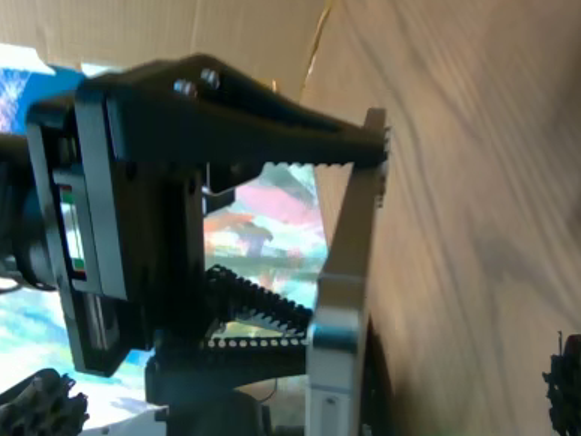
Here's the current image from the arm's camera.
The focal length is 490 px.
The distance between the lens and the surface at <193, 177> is 192mm.
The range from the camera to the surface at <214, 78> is 158mm.
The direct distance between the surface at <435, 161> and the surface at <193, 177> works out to 222mm.
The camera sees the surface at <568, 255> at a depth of 231mm.
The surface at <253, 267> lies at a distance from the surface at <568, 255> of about 905mm.
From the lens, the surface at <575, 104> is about 236mm away.
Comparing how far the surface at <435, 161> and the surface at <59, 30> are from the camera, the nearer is the surface at <435, 161>.
